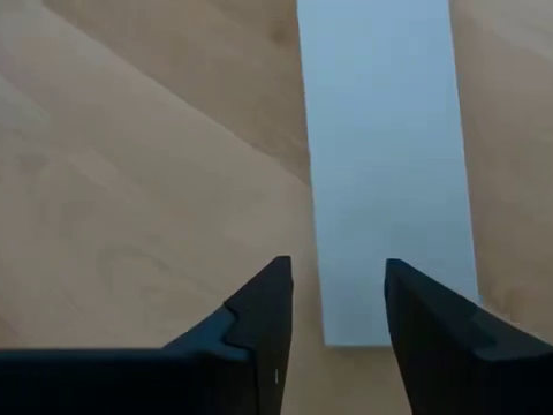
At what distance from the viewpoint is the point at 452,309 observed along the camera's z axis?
0.069m

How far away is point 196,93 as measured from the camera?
0.176 meters

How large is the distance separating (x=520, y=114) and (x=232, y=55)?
122 millimetres

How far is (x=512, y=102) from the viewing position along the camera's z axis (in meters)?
0.130

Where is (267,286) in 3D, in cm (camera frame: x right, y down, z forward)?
(-0.2, 1.7, 8.3)

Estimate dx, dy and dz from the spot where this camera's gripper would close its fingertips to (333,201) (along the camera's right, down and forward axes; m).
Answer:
(0.003, -0.021, 0.029)

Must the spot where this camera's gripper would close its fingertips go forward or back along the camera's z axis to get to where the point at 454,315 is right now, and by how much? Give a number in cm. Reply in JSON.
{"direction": "back", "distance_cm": 4.2}

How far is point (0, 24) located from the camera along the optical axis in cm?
22.6

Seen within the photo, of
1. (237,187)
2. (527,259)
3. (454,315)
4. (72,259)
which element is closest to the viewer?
(454,315)

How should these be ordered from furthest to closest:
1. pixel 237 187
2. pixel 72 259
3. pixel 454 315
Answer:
1. pixel 72 259
2. pixel 237 187
3. pixel 454 315

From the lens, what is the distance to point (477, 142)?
0.132 meters

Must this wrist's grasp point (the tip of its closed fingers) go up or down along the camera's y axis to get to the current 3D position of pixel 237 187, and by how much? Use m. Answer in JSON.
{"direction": "up", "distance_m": 0.027}

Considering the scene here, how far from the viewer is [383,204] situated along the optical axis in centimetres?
13.2

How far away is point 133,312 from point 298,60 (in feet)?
0.432

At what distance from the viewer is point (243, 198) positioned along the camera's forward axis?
0.524ft

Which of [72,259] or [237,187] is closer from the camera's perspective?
[237,187]

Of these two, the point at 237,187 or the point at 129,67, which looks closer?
the point at 237,187

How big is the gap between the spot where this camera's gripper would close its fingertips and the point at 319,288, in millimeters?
37

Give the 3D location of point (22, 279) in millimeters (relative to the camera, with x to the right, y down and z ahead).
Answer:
(-125, 36, 192)

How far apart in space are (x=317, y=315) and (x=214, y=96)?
106 mm

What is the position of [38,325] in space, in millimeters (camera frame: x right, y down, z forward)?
(-113, 56, 185)

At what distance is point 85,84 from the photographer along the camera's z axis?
0.655 ft

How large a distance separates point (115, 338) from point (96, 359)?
148mm

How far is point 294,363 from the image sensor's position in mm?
141

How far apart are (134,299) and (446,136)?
145 millimetres

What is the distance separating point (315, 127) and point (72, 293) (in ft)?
0.448

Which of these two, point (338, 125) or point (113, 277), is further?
point (113, 277)
